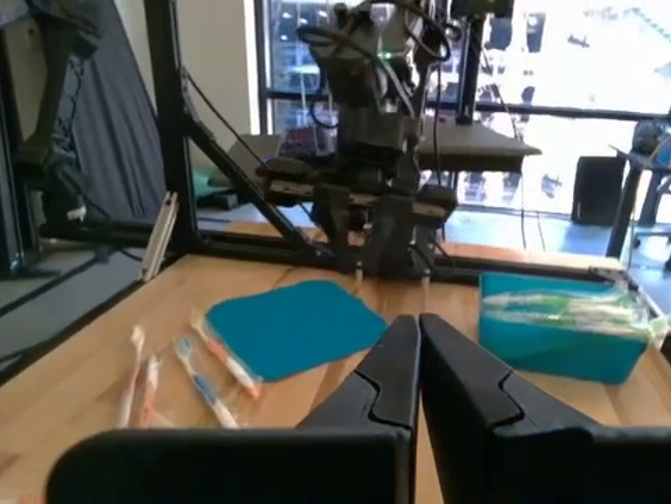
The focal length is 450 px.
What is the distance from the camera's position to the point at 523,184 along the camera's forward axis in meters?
3.239

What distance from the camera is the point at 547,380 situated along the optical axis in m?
0.489

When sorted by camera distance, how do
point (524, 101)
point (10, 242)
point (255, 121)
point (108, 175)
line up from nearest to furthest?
point (10, 242) < point (108, 175) < point (524, 101) < point (255, 121)

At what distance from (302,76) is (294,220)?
9.725 ft

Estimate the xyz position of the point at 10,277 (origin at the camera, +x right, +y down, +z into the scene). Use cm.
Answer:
(-172.0, 13.8, 257.8)

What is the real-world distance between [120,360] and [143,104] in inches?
121.86

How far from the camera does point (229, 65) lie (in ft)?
11.438

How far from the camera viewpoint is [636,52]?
290.6cm

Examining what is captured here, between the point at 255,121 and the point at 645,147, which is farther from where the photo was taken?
the point at 255,121

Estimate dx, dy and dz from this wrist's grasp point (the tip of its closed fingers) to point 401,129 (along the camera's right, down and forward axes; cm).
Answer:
(3.8, -12.6, 28.8)

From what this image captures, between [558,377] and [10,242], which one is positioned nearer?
[558,377]

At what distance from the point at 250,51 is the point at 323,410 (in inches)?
150.16

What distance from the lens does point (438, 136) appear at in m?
1.167

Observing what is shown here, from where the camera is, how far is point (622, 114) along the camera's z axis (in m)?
3.033

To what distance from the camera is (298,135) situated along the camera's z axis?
1.336 m

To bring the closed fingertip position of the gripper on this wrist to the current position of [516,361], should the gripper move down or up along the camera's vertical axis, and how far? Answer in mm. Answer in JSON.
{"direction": "down", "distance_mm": 108}

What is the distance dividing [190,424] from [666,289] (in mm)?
2934

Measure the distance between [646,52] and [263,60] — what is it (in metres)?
2.792

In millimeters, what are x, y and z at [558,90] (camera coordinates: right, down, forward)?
(1615, -1171, 3120)

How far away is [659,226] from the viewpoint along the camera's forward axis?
3032mm

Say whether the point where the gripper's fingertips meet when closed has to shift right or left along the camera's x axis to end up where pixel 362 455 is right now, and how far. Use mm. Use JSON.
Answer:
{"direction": "left", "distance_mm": 20}

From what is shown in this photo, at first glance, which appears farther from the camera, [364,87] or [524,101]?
[524,101]

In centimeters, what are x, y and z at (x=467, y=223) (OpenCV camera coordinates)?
(101.2, -21.9, 337.6)

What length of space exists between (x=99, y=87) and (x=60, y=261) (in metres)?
1.044

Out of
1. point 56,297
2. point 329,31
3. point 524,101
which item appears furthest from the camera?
point 524,101

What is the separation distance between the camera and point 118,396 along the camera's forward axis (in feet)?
1.553

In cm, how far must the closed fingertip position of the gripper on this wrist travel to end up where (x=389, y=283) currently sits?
60.6
